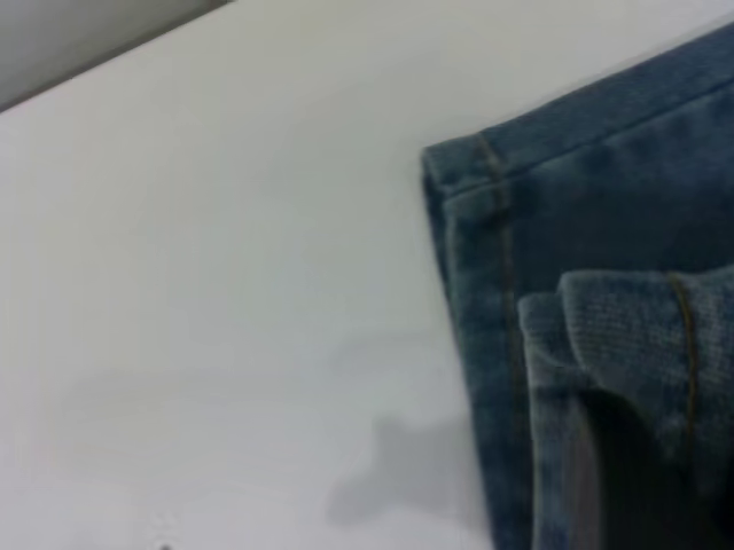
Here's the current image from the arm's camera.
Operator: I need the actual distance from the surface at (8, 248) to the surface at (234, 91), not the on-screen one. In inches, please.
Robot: 3.7 inches
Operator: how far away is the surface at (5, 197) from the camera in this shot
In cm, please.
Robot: 24.0 centimetres
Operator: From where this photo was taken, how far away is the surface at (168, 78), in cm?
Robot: 22.5 centimetres
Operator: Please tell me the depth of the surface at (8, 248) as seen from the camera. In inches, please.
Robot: 9.3 inches
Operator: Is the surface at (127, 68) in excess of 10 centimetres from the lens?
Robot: Yes
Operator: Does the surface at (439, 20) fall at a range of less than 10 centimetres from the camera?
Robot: No
